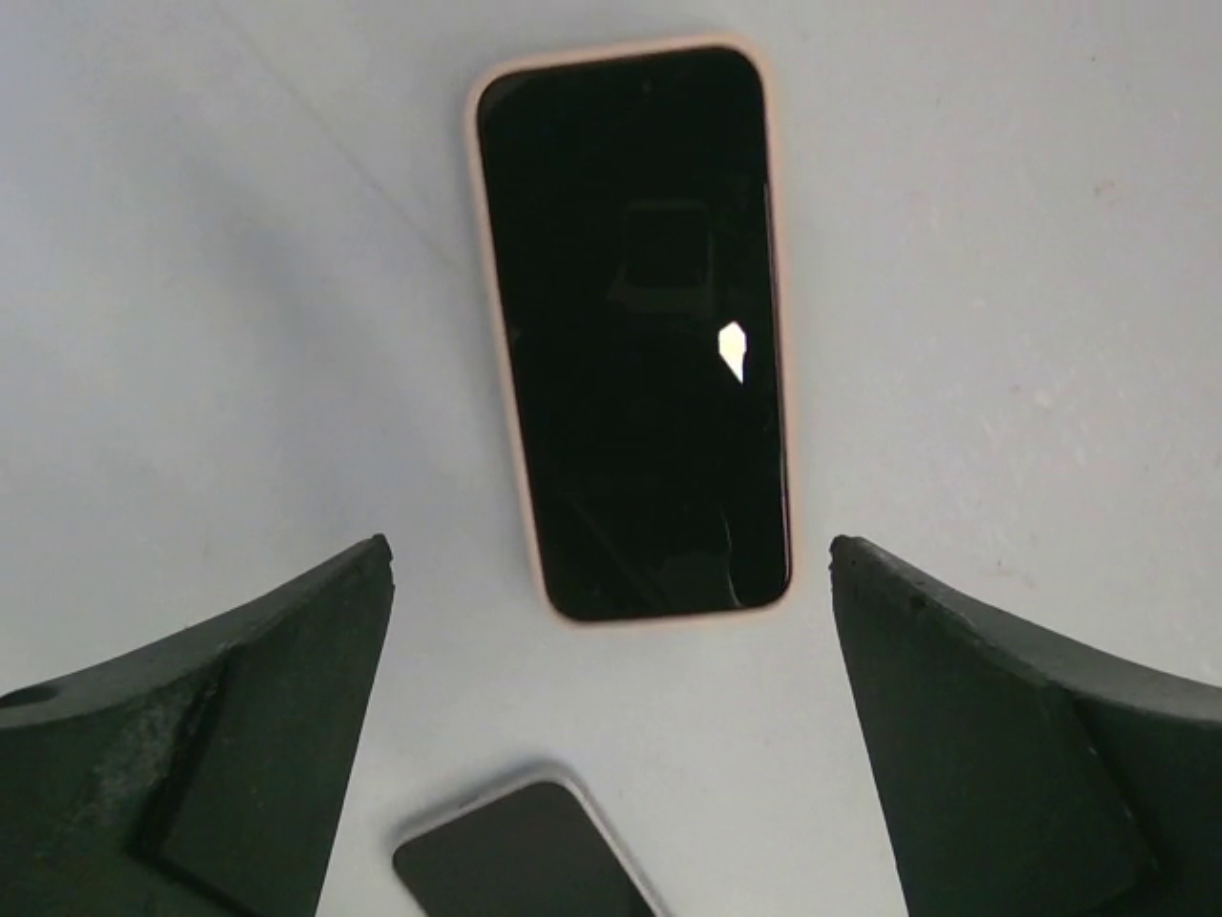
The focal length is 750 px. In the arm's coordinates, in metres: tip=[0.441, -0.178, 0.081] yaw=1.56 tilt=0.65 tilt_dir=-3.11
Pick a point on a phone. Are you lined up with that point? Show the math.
Phone: pixel (625, 176)
Spot straight below the gripper: (617, 482)
Offset right in the image: about 0.003 m
Offset up in the image: about 0.079 m
Image right, in the arm's axes = (cos(yaw), sin(yaw)) = (cos(1.56), sin(1.56)) = (0.011, 1.000)
Image up, in the arm's axes = (-sin(yaw), cos(yaw)) = (-1.000, 0.011)
Move = offset right * image right + offset up * image up = 0.003 * (0.011, 1.000) + 0.079 * (-1.000, 0.011) = (-0.079, 0.004) m
Target = tip + move = (0.441, -0.178) + (-0.079, 0.004) = (0.362, -0.174) m
Length of the move = sqrt((-0.079)^2 + 0.004^2) = 0.079 m
Lined up (within 0.02 m)? 0.079 >= 0.02, so no
